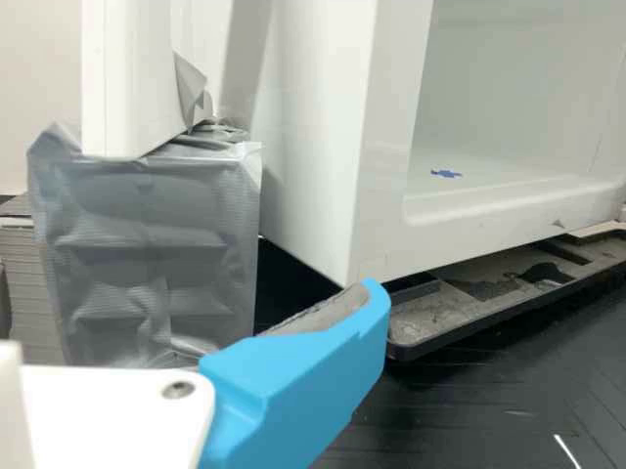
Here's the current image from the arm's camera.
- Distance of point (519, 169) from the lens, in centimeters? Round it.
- approximately 39 cm
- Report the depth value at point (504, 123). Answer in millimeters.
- approximately 426 mm
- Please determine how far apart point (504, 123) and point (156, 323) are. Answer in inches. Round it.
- approximately 15 in
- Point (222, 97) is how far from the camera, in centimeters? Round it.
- approximately 30 cm
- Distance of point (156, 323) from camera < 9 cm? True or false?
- false
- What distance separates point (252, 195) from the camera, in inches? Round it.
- approximately 8 in
